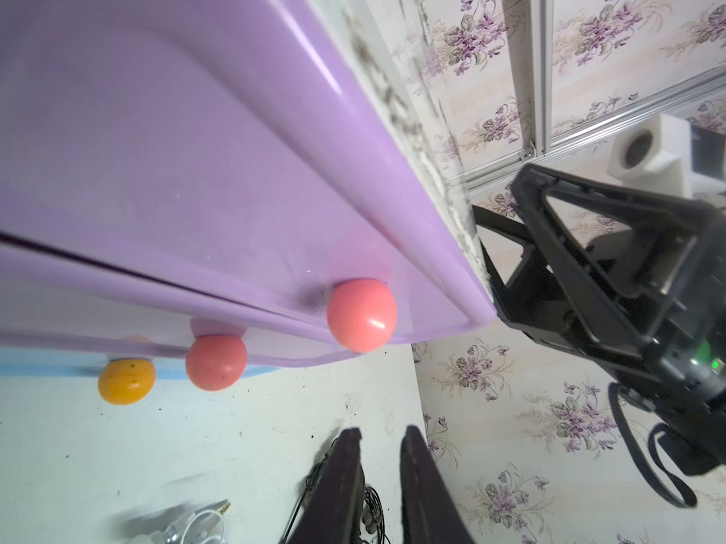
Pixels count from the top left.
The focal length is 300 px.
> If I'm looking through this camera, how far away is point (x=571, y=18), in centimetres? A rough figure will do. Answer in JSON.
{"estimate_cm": 46}
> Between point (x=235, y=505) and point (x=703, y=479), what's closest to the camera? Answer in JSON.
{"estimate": "point (x=235, y=505)"}
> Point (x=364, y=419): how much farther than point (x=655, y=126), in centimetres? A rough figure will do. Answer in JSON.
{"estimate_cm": 27}
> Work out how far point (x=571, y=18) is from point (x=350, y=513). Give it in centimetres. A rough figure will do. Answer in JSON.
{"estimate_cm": 67}
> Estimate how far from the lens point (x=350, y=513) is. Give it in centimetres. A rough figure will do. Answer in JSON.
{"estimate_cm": 7}
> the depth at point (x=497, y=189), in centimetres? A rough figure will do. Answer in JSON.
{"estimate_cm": 75}
